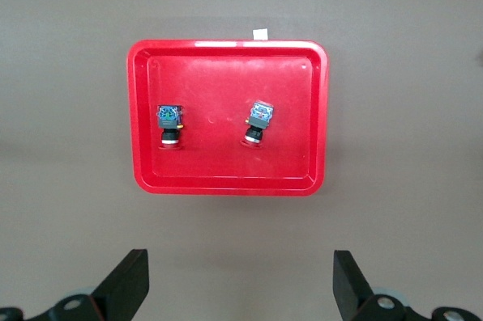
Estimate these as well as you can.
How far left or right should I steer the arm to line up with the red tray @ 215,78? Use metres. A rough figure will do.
Should be 0.07 m left.
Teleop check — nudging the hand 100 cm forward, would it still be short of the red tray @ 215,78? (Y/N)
N
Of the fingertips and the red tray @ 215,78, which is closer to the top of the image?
The red tray @ 215,78 is nearer the top of the image than the fingertips.
